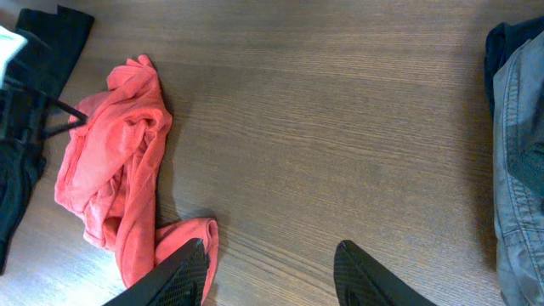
**how much sideways and how much vertical for the gripper to target the grey garment near [518, 80]
[millimetres]**
Right: 215 mm, then up: 30 mm

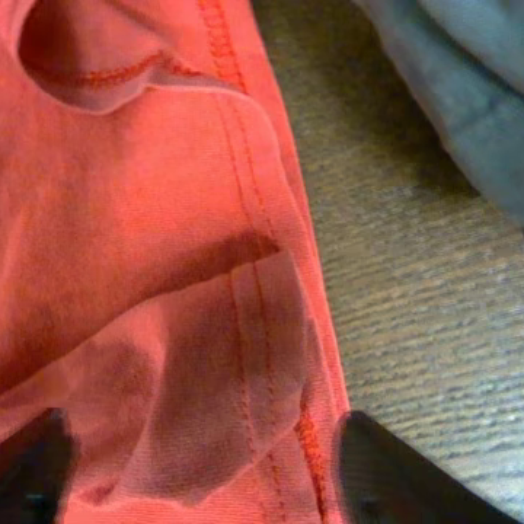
**how much sideways and how much vertical for the gripper to target the grey garment near [513, 89]
[millimetres]**
Right: 46 mm, then up: 65 mm

